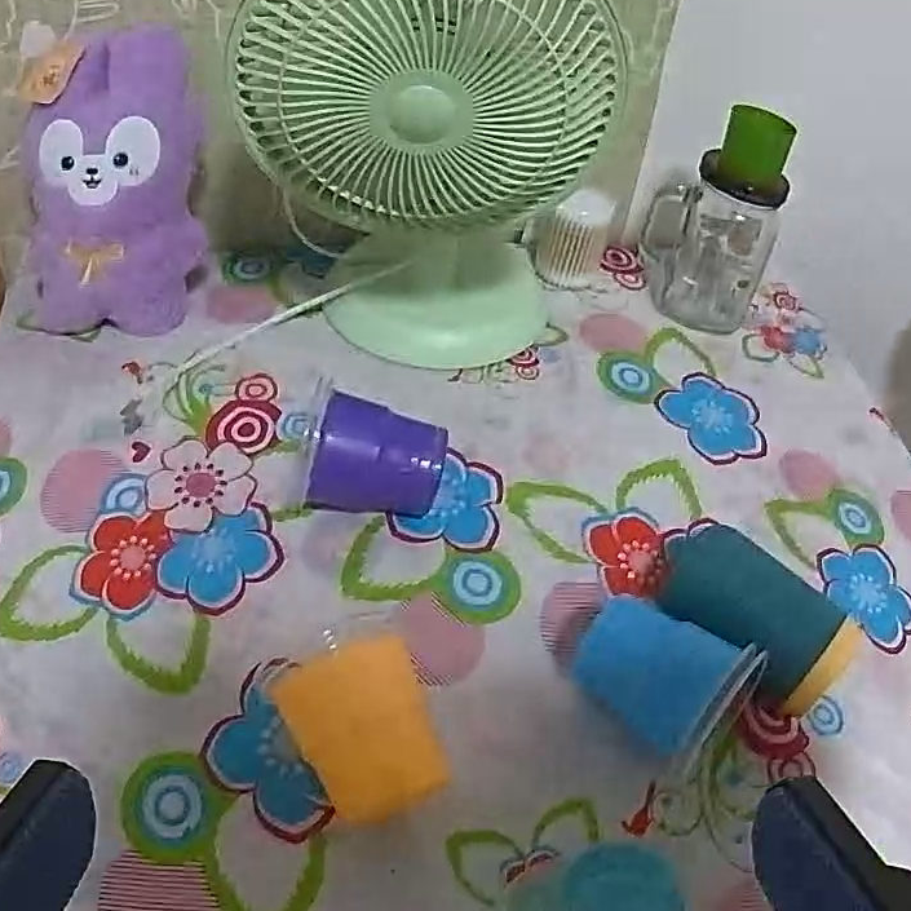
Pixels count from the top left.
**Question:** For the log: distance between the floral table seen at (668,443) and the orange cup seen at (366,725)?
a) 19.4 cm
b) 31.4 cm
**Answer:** b

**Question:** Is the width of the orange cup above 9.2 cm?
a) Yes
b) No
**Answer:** b

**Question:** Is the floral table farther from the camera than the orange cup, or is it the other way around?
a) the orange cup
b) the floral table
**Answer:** b

